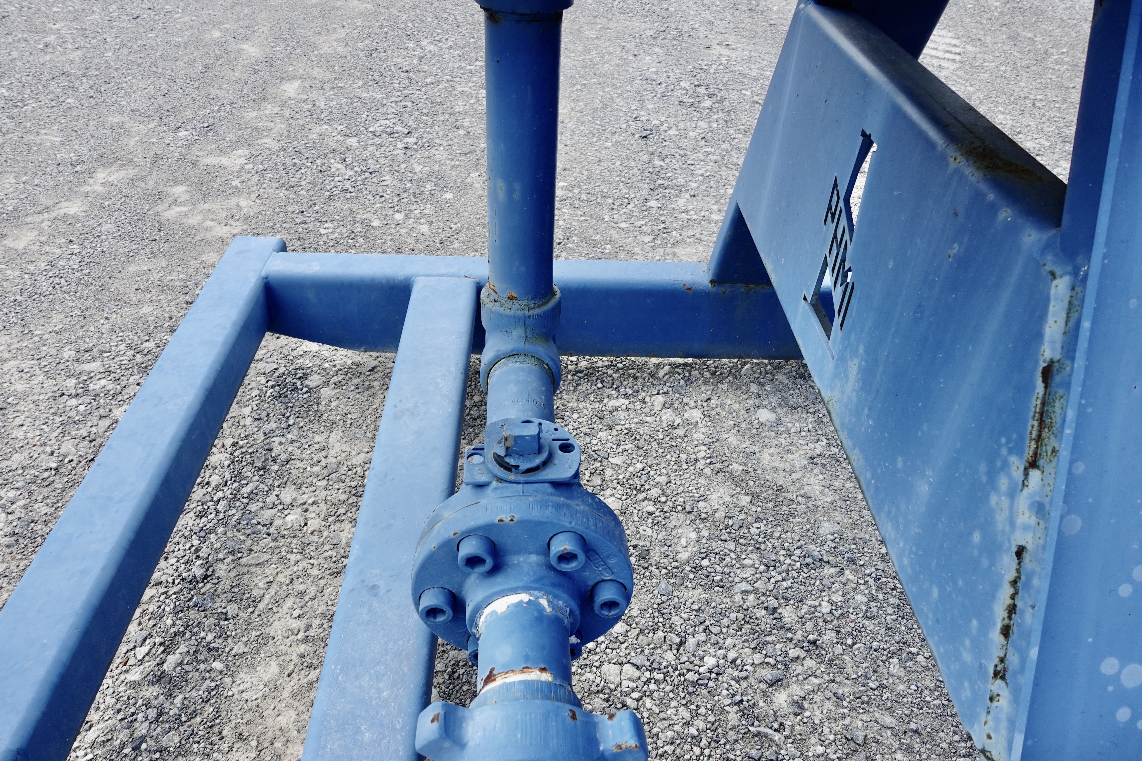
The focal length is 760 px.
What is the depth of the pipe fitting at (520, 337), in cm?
75.3
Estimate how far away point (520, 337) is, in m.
0.715
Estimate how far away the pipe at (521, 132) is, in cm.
66.4
